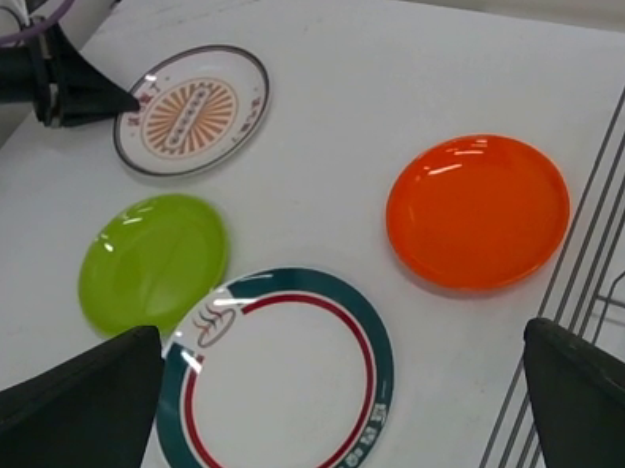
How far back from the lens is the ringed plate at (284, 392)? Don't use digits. forty-nine centimetres
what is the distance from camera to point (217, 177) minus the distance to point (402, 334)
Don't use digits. fifteen centimetres
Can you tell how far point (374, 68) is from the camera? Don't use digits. sixty-five centimetres
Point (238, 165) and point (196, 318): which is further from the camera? point (238, 165)
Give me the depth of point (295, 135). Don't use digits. sixty-four centimetres
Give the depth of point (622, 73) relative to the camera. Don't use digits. fifty-five centimetres
